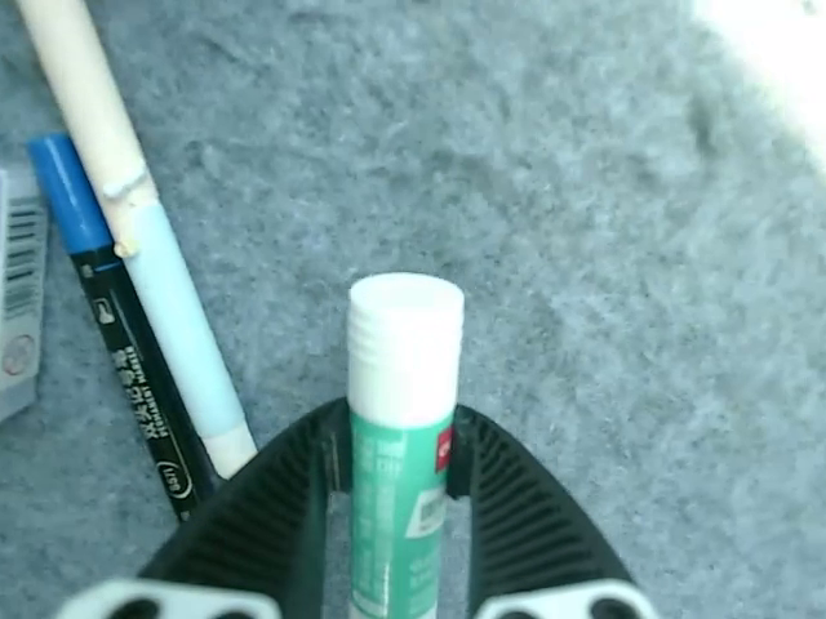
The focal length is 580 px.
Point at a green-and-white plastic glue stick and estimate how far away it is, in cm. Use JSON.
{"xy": [403, 348], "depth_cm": 10.8}
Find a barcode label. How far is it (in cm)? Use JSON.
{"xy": [16, 308], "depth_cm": 13.4}
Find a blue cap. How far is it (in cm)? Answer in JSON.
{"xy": [72, 196], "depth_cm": 12.9}
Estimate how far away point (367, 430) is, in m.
0.12
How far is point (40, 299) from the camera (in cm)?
14.2
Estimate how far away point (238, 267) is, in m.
0.14
